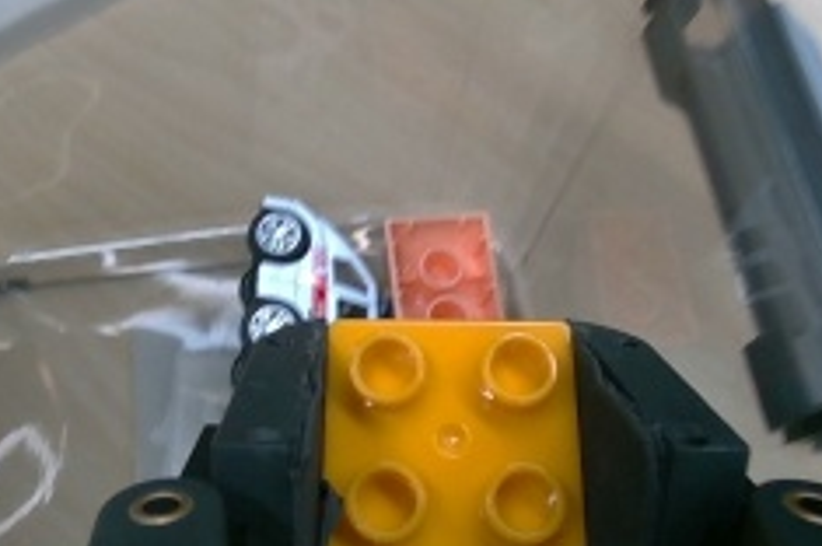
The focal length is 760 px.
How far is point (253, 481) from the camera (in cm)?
7.3
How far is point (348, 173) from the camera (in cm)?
27.0
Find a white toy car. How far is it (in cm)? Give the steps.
Position in the image: (306, 281)
Endpoints: (250, 271), (369, 271)
Size in pixels = 369 - 250 = 119 px
Actual size ≈ 3.3 cm
Distance from the camera = focal length * actual size / size in pixels = 760 * 3.3 / 119 = 21.1 cm
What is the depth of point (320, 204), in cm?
26.5
